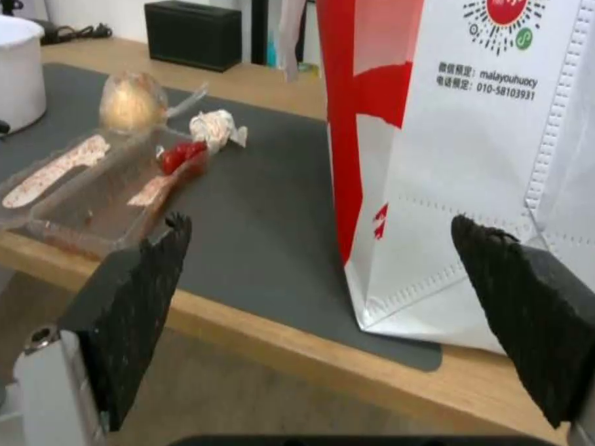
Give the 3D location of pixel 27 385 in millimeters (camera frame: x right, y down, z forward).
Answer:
(-51, 23, 60)

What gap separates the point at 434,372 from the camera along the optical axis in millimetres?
262

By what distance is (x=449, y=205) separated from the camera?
22.9 centimetres

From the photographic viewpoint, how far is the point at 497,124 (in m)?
0.205

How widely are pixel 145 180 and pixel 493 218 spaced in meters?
0.366

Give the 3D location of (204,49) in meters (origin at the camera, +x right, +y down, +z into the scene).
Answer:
(-0.221, -0.310, 0.759)

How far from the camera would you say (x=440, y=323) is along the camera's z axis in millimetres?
266

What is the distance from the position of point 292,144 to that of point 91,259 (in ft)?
1.034

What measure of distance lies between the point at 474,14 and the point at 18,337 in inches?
57.26

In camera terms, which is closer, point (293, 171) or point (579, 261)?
point (579, 261)

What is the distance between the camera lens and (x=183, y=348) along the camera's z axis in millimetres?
1115

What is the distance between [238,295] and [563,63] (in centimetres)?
26.6

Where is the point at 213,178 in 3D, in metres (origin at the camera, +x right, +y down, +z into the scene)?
(-0.114, -0.045, 0.430)

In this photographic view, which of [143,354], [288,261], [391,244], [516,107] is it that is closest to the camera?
[143,354]

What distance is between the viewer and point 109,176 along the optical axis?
1.212 ft

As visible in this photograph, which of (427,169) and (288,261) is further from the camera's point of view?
(288,261)

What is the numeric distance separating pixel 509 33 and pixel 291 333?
0.220 metres

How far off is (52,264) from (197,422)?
0.767 m

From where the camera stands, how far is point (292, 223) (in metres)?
0.376

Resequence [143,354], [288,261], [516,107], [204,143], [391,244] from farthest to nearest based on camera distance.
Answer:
[204,143], [288,261], [391,244], [516,107], [143,354]

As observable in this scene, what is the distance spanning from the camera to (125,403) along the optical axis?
0.259 ft

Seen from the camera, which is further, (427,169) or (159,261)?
(427,169)

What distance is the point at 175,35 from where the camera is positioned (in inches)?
30.04
